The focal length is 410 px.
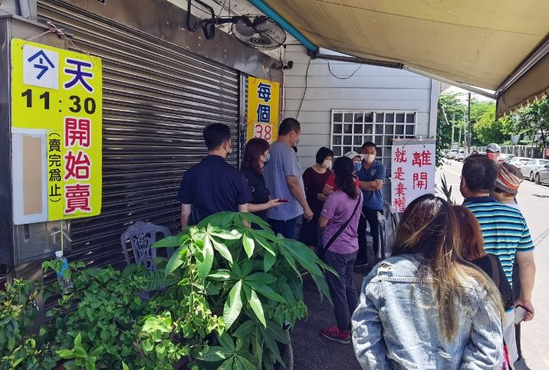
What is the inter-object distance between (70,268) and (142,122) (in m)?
2.16

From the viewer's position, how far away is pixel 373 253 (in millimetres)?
6480

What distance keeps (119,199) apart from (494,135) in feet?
138

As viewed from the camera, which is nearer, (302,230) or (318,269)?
(318,269)

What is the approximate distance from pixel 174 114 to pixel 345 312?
2.64 metres

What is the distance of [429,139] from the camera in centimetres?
657

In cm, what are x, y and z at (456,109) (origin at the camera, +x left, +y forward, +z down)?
(-1456, 3253, -607)

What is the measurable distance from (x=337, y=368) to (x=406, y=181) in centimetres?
391

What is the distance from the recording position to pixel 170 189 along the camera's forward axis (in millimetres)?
4383

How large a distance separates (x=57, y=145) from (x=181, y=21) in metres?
2.27

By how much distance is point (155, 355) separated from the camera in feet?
5.48

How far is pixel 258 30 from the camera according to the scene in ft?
15.7

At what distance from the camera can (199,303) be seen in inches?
68.6

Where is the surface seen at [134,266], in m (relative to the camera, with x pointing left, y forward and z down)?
(0.70, 2.02, 0.41)

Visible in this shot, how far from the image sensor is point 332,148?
7277 millimetres

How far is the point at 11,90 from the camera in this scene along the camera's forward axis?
2.30 meters

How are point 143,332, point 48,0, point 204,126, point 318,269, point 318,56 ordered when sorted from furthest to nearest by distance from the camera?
point 318,56
point 204,126
point 48,0
point 318,269
point 143,332

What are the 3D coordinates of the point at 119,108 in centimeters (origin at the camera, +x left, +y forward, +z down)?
(137, 359, -68)

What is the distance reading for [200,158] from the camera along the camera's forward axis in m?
4.91

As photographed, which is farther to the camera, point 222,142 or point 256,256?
point 222,142

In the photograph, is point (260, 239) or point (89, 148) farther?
point (89, 148)

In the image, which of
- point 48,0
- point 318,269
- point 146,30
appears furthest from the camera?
point 146,30

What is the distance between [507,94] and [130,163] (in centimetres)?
466
